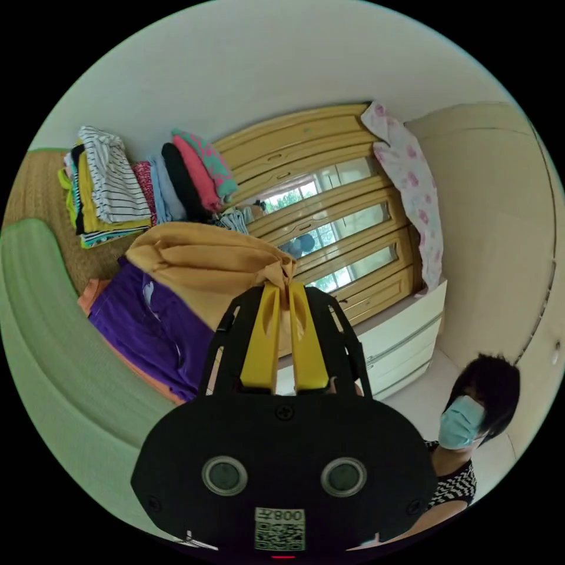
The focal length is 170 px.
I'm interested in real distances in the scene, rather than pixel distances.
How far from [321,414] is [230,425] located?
0.101ft

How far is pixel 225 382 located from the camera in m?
0.061

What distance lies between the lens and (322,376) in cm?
6.3

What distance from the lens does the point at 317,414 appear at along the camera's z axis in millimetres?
45

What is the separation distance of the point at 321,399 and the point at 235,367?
0.127 feet

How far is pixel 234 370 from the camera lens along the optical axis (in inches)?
2.55

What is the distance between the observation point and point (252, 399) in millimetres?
50

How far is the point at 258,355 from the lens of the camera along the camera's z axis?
0.072 metres

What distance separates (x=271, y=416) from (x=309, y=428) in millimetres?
13

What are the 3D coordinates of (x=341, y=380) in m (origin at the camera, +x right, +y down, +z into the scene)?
(0.024, 0.039, 0.061)

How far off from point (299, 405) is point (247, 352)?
0.035m

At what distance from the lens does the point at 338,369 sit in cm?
6.5

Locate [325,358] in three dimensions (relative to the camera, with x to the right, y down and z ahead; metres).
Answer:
(0.019, 0.032, 0.071)

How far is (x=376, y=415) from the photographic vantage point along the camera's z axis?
43mm

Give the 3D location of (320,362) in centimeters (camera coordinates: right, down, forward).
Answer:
(1.6, 3.4, 6.9)

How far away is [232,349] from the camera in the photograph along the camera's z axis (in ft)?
0.239
